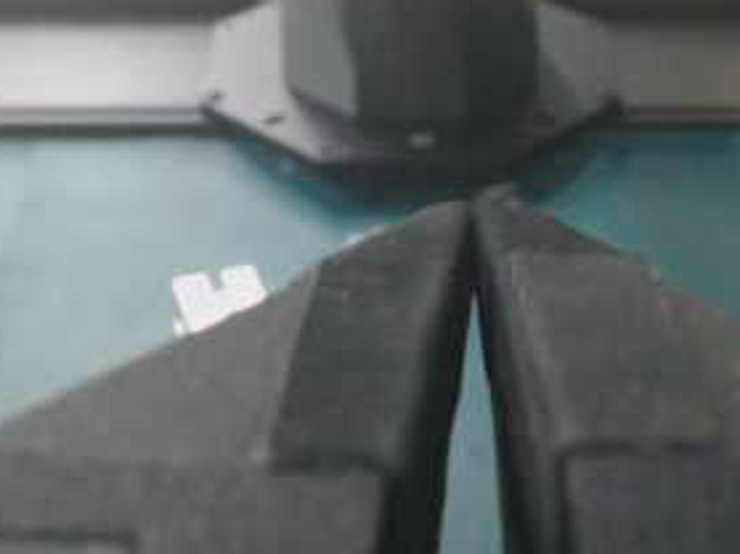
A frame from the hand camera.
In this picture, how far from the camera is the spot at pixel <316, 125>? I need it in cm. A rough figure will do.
73 cm

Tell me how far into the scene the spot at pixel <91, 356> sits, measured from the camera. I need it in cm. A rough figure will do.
64 cm

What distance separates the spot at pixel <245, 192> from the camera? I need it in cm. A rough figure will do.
75 cm

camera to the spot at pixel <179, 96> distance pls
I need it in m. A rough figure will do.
0.81 m

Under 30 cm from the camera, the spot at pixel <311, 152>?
no

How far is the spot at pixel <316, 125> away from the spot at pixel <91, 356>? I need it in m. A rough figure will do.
0.15 m

